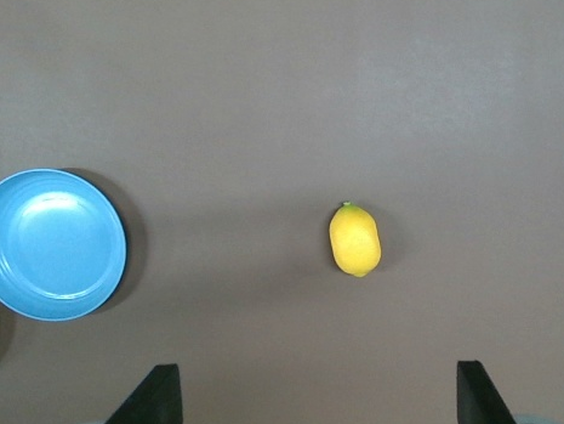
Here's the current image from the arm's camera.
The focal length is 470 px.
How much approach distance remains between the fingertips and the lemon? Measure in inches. Counting only the direction the gripper points, the lemon is ahead of the jaw tips by 15.6 in.
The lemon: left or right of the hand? In this image, the lemon sits on the gripper's right.
